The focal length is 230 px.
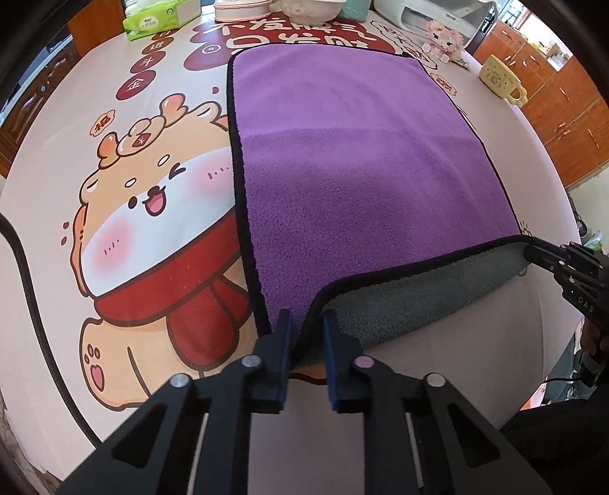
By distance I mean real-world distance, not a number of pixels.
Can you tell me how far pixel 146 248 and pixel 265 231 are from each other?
8.2cm

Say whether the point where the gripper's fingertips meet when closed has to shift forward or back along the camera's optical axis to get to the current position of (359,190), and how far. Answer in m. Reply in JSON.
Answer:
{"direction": "forward", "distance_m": 0.026}

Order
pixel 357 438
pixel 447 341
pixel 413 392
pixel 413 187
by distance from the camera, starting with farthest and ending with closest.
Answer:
pixel 413 187 > pixel 447 341 > pixel 357 438 > pixel 413 392

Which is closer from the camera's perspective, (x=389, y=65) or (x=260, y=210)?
(x=260, y=210)

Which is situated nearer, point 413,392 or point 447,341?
point 413,392

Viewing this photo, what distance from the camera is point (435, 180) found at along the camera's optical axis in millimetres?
172

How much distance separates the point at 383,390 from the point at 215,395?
53 millimetres

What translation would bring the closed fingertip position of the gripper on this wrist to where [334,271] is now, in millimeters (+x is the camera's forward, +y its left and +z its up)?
(8, -19, 27)

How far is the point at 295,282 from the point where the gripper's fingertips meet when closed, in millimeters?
21

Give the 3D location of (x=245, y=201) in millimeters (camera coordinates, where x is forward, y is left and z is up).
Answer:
(143, 36, 36)

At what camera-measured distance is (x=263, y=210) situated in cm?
14.2

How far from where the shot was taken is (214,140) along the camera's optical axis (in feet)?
0.51

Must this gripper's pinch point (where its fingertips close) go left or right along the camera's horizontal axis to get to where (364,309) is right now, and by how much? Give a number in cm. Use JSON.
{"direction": "right", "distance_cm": 3.6}

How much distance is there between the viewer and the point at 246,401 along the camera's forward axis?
63 mm

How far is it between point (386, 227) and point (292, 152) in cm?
8.5

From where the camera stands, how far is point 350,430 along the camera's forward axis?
0.394 feet

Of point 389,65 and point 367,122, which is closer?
point 367,122

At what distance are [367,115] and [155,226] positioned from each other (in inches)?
7.74

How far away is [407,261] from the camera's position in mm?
147

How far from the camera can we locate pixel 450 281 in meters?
0.14

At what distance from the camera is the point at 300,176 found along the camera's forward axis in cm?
15.2

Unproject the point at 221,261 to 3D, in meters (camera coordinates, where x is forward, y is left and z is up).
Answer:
(0.136, 0.049, -0.002)

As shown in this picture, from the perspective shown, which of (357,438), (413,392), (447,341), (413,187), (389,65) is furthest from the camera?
(389,65)

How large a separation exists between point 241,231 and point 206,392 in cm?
9.6

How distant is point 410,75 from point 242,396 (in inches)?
14.63

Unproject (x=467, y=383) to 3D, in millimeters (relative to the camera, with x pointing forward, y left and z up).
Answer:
(137, -137, -104)

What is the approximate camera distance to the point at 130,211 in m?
0.13
